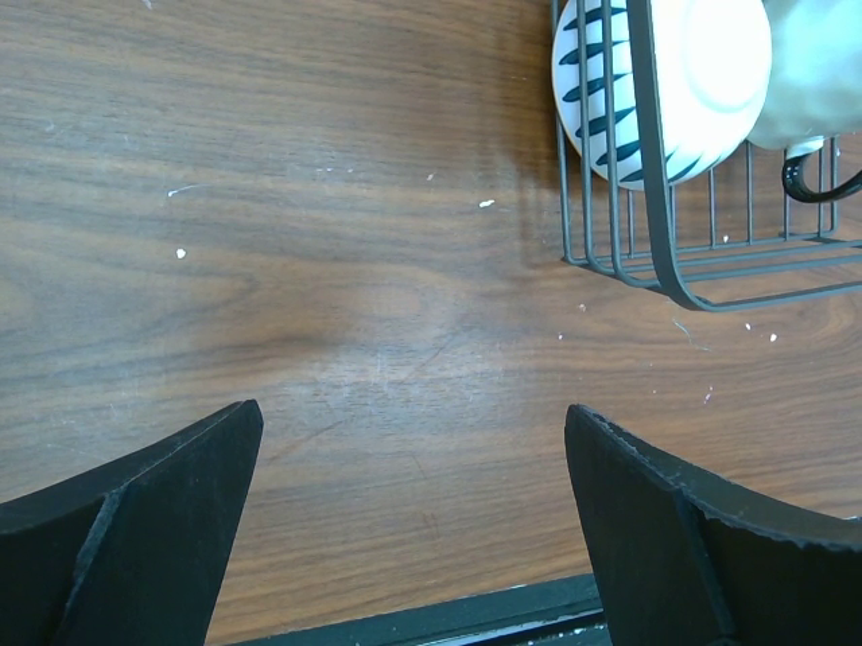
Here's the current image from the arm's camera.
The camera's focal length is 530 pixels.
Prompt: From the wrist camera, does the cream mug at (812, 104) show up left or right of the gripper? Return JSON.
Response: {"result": "right"}

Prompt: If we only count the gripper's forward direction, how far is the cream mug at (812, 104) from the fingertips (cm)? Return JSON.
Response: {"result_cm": 17.0}

